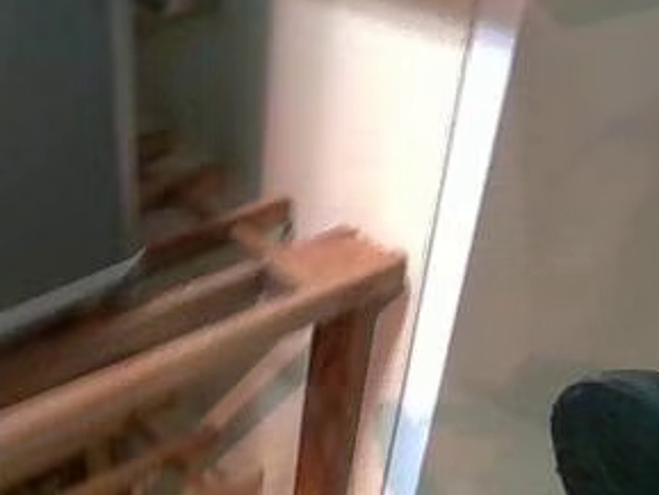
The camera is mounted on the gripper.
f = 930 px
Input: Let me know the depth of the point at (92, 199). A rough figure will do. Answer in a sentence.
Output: I'd say 0.27 metres.
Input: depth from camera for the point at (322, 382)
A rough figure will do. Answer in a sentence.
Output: It's about 0.39 metres away.
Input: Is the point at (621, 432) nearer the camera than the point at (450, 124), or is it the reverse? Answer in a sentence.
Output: Pretty sure it's the point at (621, 432).
